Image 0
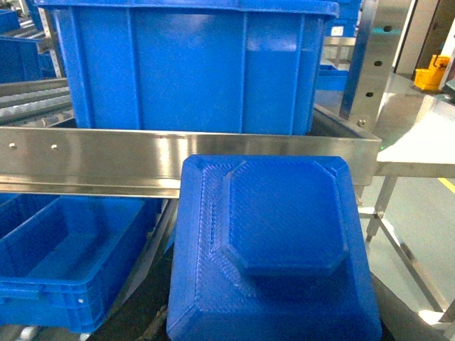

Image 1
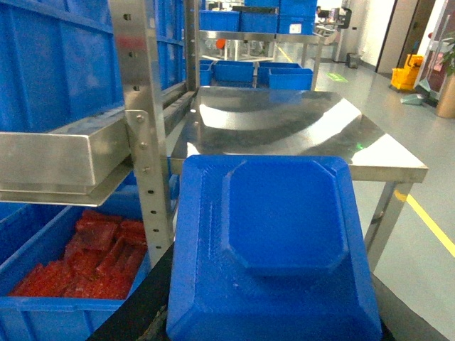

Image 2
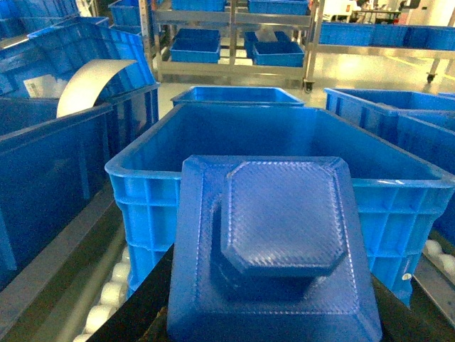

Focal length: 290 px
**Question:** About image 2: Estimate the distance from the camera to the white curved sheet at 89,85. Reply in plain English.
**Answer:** Somewhere near 0.560 metres.

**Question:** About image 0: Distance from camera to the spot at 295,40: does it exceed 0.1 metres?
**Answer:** yes

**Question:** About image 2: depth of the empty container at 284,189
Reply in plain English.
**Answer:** Depth: 0.064 metres.

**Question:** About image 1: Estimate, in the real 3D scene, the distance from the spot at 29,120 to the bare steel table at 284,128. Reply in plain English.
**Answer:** Roughly 0.579 metres in a straight line.

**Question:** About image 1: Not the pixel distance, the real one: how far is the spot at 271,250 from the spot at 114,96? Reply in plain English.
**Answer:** 0.696 metres

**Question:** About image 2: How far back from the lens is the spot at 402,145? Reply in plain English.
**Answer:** That's 0.593 metres.

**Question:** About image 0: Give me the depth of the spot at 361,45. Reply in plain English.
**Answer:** Looks like 0.457 metres.

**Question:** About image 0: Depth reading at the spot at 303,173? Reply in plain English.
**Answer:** Estimated at 0.068 metres.

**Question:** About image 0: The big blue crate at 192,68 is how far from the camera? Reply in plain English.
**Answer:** The depth is 0.349 metres.

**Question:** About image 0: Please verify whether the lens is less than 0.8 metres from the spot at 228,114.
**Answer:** yes

